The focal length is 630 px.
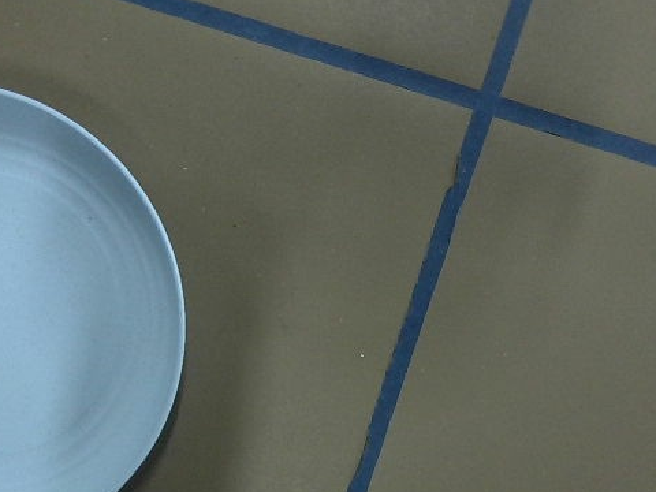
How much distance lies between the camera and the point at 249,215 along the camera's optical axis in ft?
1.05

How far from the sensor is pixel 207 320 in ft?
1.06

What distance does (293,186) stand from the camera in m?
0.32

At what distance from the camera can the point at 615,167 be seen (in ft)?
1.06

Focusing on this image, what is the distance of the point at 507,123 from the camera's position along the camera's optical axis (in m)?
0.32

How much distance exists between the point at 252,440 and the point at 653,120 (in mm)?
260

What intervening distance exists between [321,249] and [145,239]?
0.09 m

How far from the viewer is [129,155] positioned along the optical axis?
31.9 cm

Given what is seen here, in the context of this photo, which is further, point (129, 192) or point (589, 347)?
point (589, 347)

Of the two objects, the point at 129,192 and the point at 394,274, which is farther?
the point at 394,274

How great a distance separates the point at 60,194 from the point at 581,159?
10.26 inches

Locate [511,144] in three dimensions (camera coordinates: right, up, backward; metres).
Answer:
(0.092, 0.051, -0.322)

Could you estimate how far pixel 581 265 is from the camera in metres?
0.32

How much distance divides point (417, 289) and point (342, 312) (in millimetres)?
40

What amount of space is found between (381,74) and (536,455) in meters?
0.21

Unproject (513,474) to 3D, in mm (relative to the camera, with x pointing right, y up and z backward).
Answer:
(96, -119, -328)

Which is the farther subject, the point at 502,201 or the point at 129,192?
the point at 502,201

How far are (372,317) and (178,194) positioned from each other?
0.385 ft

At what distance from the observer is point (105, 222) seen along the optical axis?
0.31 meters

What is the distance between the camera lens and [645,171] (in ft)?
1.06

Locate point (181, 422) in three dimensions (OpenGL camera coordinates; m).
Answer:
(-0.077, -0.092, -0.325)
